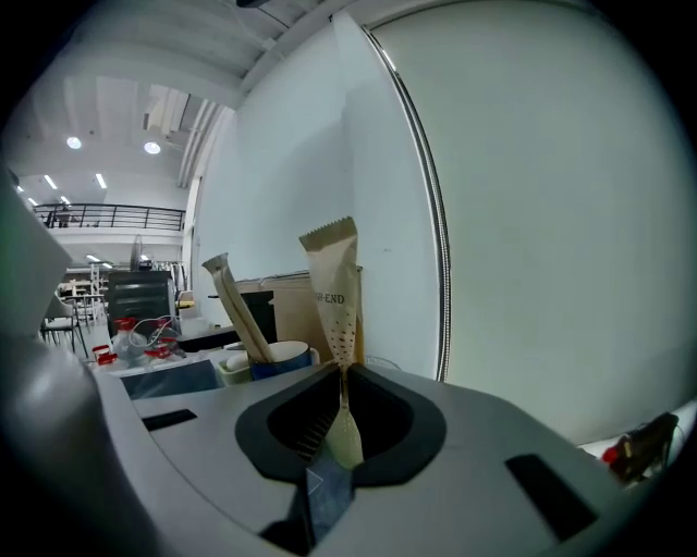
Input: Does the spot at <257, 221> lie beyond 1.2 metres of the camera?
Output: No.
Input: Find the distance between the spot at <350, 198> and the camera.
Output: Around 0.282 metres.
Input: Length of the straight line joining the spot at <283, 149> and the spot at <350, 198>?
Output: Around 0.344 metres.
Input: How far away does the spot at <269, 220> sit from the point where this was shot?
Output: Around 0.440 metres.
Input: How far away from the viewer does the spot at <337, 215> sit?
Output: Around 0.299 metres.
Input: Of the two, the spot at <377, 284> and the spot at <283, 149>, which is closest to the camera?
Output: The spot at <377, 284>.
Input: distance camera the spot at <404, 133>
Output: Around 0.195 metres.
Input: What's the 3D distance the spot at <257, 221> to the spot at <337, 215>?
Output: Around 0.337 metres.
